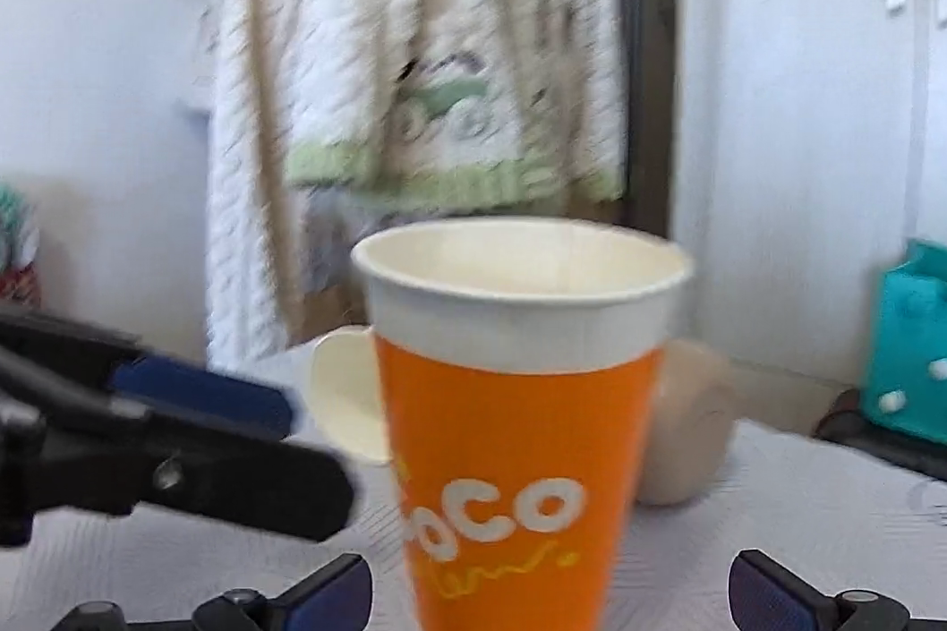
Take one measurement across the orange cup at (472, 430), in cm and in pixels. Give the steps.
Physical size ~ 12.9 cm
Opposite edges: (422, 626), (526, 219)
Apparent size = sqrt((526 - 422)**2 + (626 - 219)**2) = 420 px
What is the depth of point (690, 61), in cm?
84.1
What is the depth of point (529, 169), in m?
0.76
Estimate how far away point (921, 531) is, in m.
0.28
